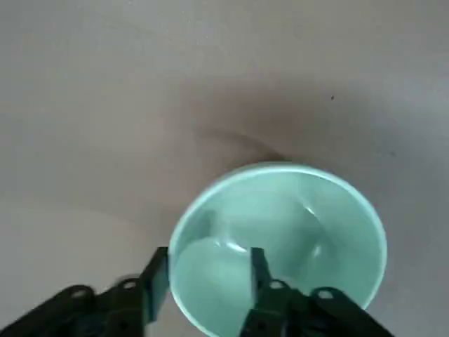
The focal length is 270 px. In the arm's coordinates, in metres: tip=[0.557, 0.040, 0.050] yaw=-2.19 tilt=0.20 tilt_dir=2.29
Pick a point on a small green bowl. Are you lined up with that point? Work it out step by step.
Small green bowl: at (295, 225)
Where the gripper would land: (216, 233)
Offset right in the image: about 0.053 m
Offset up in the image: about 0.007 m
Image right, in the arm's axes = (cos(yaw), sin(yaw)) = (cos(-2.19), sin(-2.19)) = (-0.580, -0.814)
Image up, in the arm's axes = (-sin(yaw), cos(yaw)) = (0.814, -0.580)
Move = offset right * image right + offset up * image up = 0.053 * (-0.580, -0.814) + 0.007 * (0.814, -0.580) = (-0.025, -0.047) m
Goal = tip + move = (0.557, 0.040) + (-0.025, -0.047) = (0.532, -0.007) m
Length of the move = sqrt((-0.025)^2 + (-0.047)^2) = 0.053 m
Lined up (within 0.02 m)? 0.053 >= 0.02, so no
